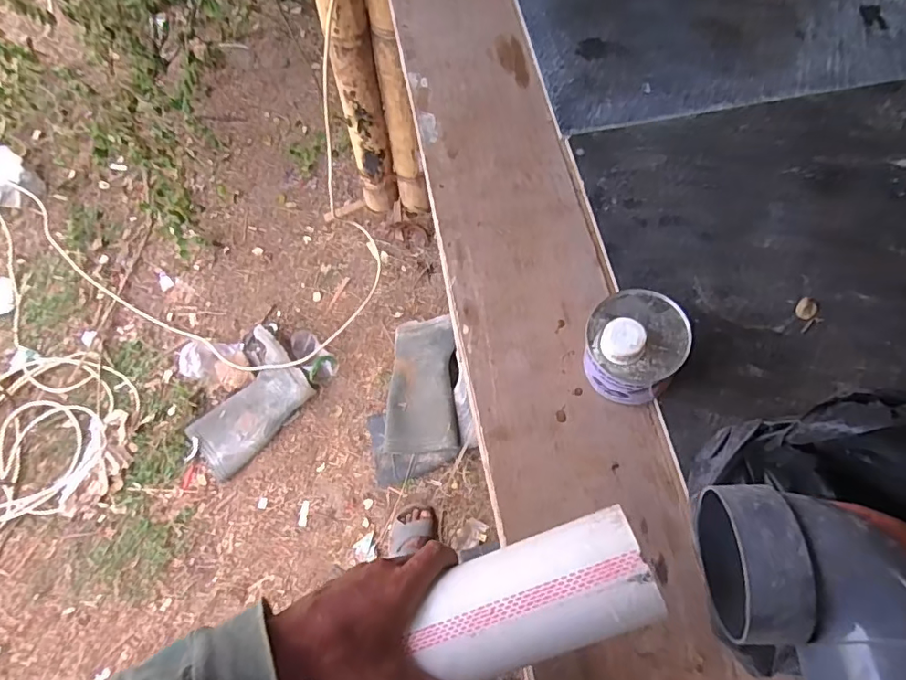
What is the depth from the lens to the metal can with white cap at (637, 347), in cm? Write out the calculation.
Edges: (637, 288), (637, 405)
True size across the view ≈ 12.4 cm
Size in pixels = 405 − 288 = 117 px
Focal length ≈ 530 px
Distance = focal length × true size ÷ size in pixels = 530 × 12.4 ÷ 117 = 56.2 cm
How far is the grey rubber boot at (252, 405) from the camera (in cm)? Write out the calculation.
Edges: (288, 355), (199, 452)
True size across the view ≈ 36.3 cm
Size in pixels = √((288 − 199)² + (452 − 355)²) = 132 px
Distance = focal length × true size ÷ size in pixels = 530 × 36.3 ÷ 132 = 145.8 cm
